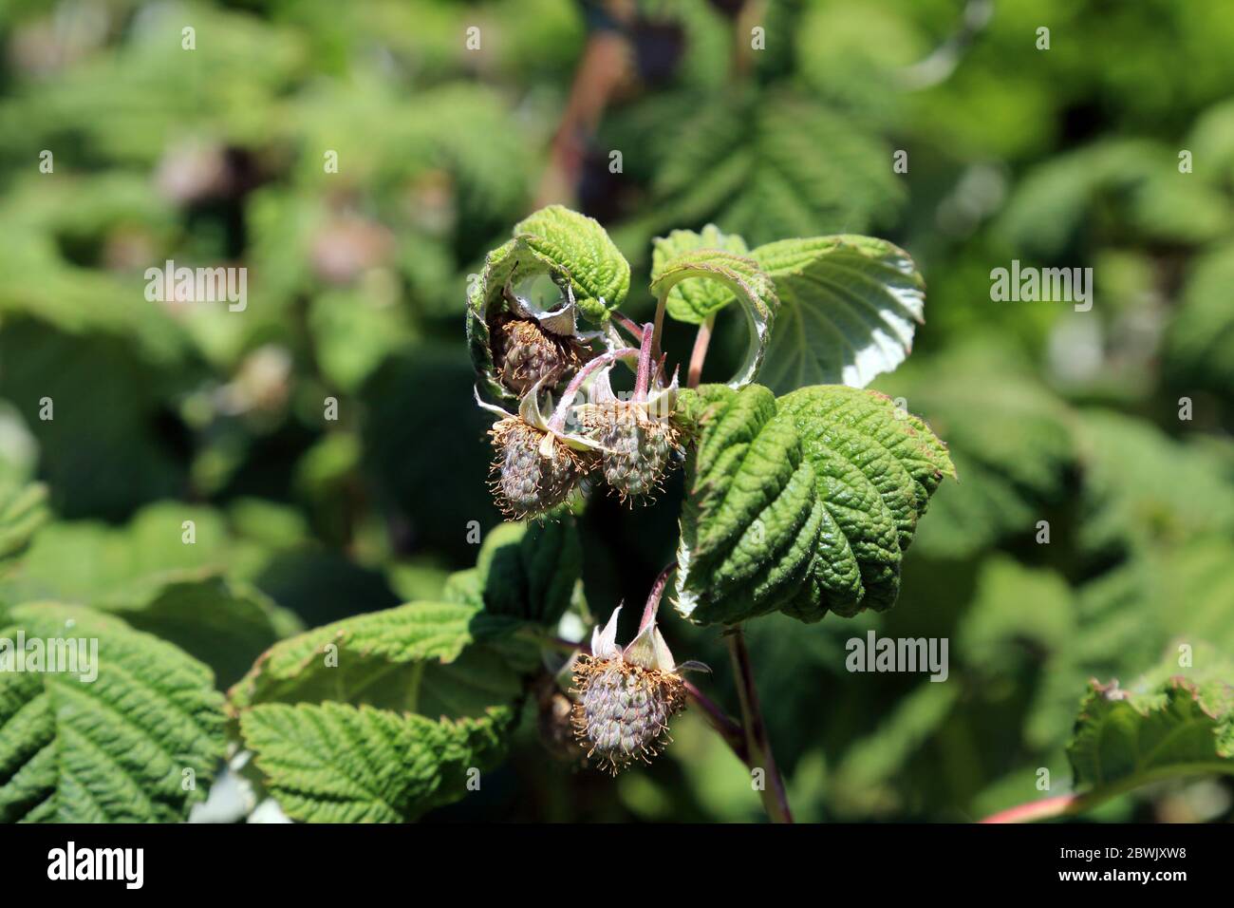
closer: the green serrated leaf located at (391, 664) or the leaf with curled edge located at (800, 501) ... The leaf with curled edge
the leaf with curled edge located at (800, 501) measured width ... 3 centimeters
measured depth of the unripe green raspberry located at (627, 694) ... 25 centimeters
